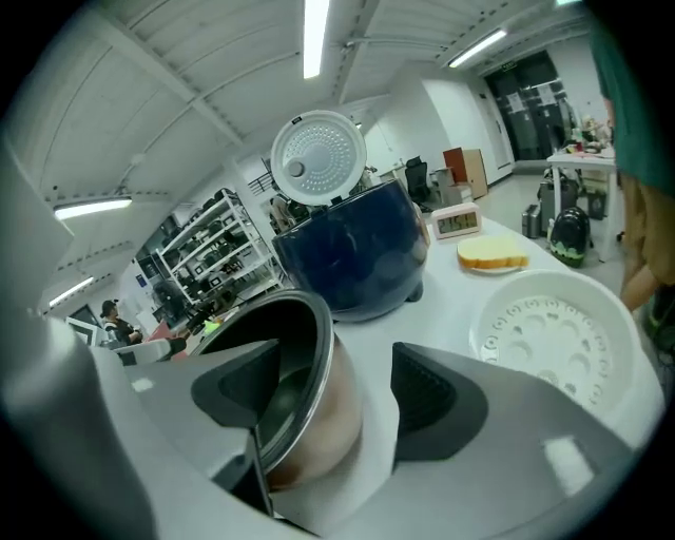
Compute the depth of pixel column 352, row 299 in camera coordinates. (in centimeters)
Approx. 23.5 cm.

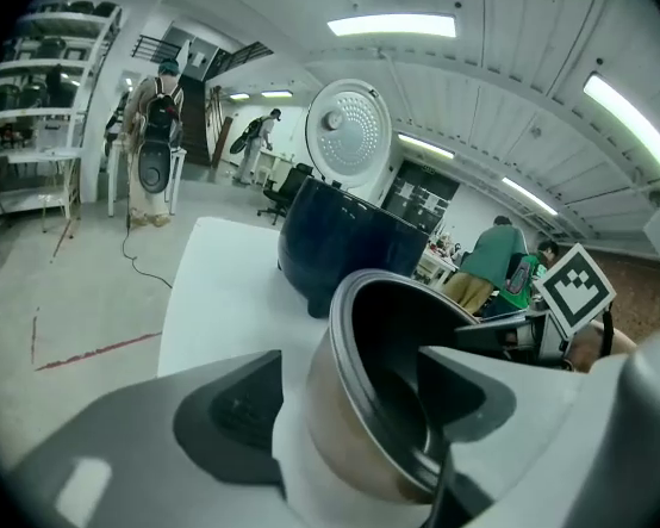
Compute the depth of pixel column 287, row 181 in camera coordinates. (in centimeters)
Approx. 308.6 cm.

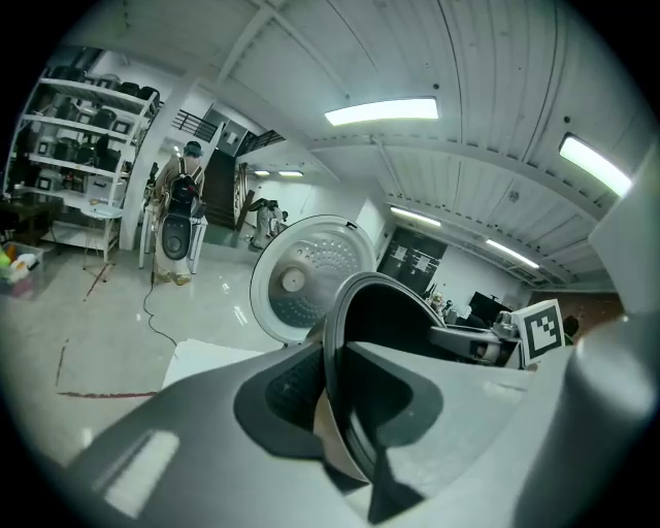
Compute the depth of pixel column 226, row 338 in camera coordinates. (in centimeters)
Approx. 124.1 cm.

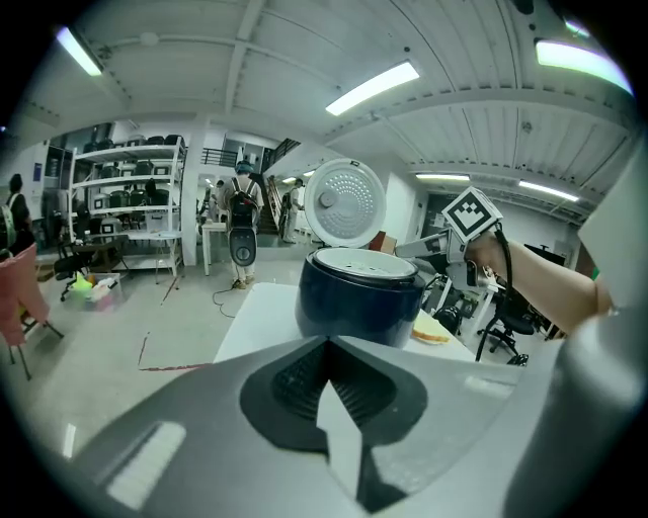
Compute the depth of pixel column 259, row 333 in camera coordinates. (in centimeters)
Approx. 35.8 cm.

